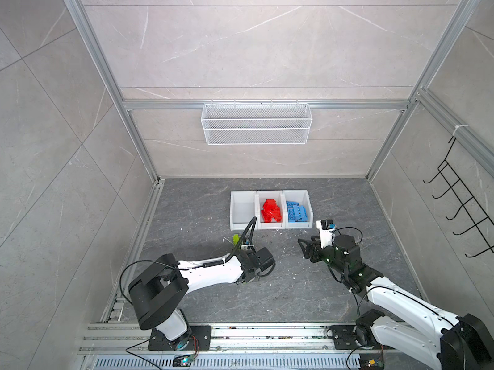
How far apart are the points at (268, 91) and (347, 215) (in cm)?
67.1
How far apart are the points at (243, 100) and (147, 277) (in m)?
0.754
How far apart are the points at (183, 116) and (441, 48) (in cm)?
99.1
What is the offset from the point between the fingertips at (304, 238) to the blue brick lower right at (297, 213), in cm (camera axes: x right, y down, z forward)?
0.6, -8.2, 17.1
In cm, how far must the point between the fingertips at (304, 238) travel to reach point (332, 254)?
14.4
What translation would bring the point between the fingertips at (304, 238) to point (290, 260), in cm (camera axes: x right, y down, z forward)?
-3.9, 10.7, 9.0
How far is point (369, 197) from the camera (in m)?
1.153
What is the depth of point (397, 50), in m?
0.805
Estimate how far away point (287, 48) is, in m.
0.788
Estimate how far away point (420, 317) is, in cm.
47.0
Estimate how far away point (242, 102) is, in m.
0.915
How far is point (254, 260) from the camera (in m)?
0.680
